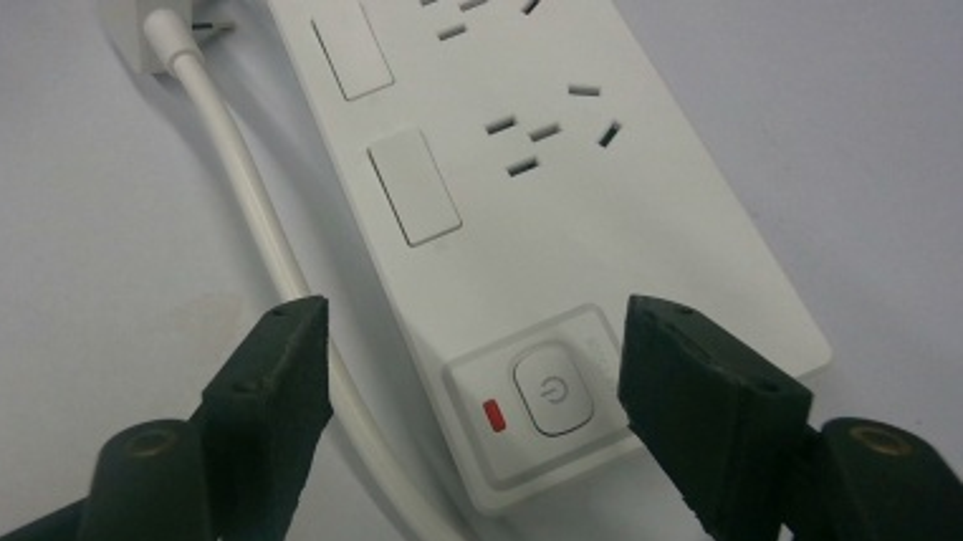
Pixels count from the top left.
[request] How wide is the power button near <547, 377>, for grasping purposes? Give it in inches.
[reply] 0.5 inches
[request] What is the length of the power button near <547, 377> at its widest or tallest, whichever is longer? Give it in inches.
[reply] 0.7 inches
